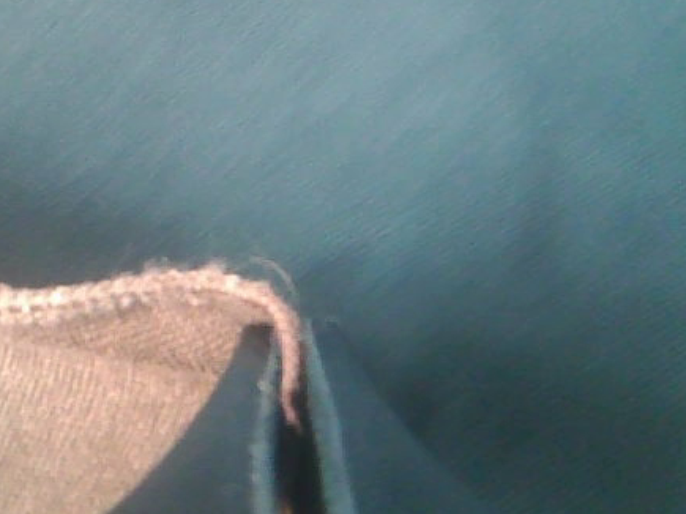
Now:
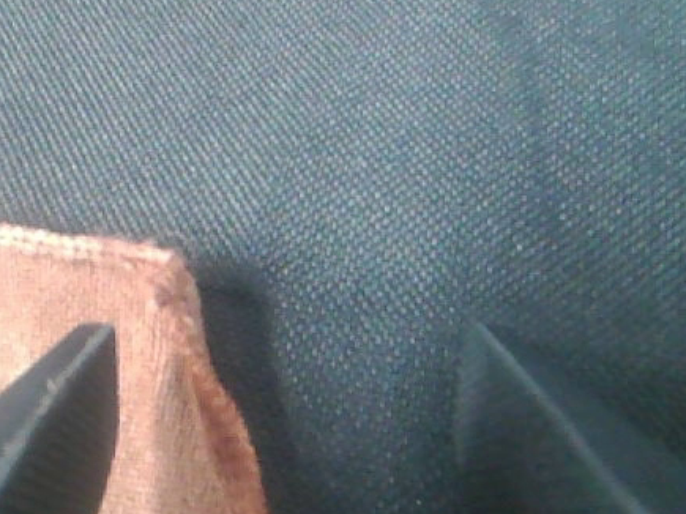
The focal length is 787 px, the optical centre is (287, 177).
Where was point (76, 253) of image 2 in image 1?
moved
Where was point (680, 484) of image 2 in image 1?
on the gripper
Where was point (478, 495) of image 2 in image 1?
on the gripper
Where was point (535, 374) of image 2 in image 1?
on the gripper
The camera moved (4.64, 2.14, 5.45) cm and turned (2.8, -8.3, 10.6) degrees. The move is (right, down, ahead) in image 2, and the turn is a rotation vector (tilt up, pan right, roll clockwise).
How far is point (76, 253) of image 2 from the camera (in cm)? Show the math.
Match in image 1: it moved, so can't triangulate
Estimated depth ≈ 15.0 cm
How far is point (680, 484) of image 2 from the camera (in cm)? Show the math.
Match in image 1: it moves with the camera, so can't triangulate
Estimated depth ≈ 7.7 cm
